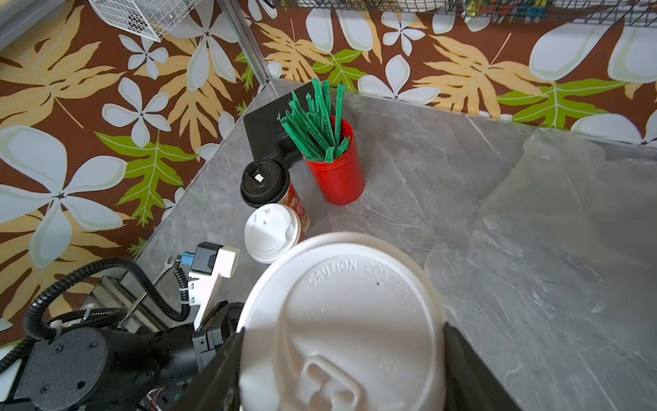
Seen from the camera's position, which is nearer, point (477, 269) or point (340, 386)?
point (340, 386)

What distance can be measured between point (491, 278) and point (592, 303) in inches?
5.28

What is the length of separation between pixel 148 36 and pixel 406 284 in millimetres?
608

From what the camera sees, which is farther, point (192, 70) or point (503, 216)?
point (192, 70)

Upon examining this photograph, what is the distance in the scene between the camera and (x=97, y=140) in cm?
54.7

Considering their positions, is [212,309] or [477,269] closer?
[212,309]

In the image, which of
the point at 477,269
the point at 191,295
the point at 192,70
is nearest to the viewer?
the point at 191,295

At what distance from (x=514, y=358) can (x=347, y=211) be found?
36.7 cm

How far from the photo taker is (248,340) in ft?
0.302

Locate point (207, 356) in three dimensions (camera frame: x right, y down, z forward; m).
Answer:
(-0.042, 0.049, 0.087)

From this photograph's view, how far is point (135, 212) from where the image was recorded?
2.187 ft

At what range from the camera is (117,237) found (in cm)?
64.5

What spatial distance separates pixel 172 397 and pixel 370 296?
0.069m

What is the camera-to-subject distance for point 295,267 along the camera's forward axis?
3.91 inches

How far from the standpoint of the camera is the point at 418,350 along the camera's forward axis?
9.3cm

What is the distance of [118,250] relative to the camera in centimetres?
65.8

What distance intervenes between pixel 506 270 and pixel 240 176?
2.071 feet

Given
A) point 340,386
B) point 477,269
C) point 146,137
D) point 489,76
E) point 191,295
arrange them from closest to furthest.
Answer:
point 340,386, point 191,295, point 477,269, point 489,76, point 146,137

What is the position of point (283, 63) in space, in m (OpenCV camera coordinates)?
(-0.145, -0.426, 0.805)

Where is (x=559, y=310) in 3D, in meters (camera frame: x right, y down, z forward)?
(0.367, 0.156, 0.394)

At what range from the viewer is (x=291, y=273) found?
9.9cm

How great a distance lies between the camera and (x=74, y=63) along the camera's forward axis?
1.580 feet

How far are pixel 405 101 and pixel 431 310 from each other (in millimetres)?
686
